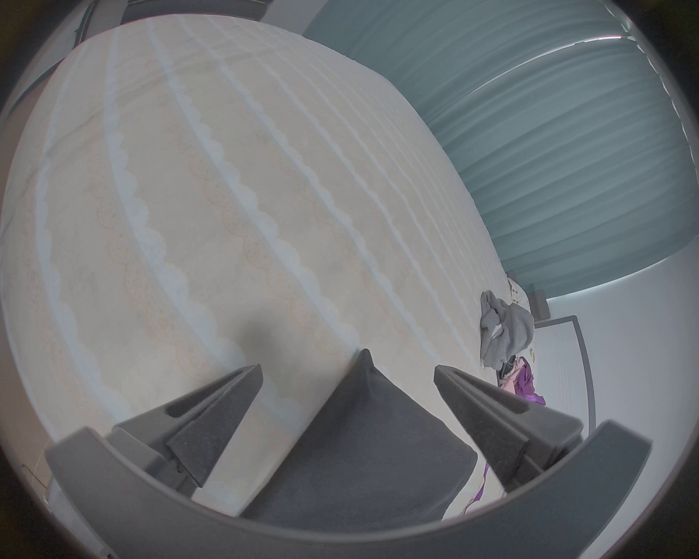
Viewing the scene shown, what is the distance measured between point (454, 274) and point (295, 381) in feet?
1.148

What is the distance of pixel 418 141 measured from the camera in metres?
0.532

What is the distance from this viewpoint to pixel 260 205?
13.9 centimetres

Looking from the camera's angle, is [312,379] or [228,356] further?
[312,379]

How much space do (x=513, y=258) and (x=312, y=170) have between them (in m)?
1.737

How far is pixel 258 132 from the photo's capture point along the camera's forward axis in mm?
152

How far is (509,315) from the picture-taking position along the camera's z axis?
394 mm

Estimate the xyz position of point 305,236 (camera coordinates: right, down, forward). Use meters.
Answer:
(-0.038, -0.038, 0.159)

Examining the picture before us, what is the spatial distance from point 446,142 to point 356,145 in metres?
1.309

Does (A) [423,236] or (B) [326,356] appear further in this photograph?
(A) [423,236]

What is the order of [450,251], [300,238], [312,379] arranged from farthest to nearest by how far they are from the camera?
1. [450,251]
2. [300,238]
3. [312,379]

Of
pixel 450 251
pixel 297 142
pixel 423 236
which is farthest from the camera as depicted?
pixel 450 251

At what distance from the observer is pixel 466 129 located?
93.7cm

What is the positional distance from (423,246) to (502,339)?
303 mm

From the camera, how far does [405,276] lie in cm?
23.6

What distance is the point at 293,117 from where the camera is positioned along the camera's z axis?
0.621 ft

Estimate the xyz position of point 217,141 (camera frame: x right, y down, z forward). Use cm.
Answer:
(-11.7, -12.3, 12.3)

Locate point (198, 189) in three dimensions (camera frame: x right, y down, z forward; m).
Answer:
(-0.111, -0.067, 0.109)

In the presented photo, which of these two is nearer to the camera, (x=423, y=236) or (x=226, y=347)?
(x=226, y=347)

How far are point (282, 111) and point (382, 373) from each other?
0.324 m

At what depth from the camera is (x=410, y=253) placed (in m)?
0.258

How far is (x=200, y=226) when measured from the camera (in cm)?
10.6

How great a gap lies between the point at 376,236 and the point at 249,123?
190 millimetres
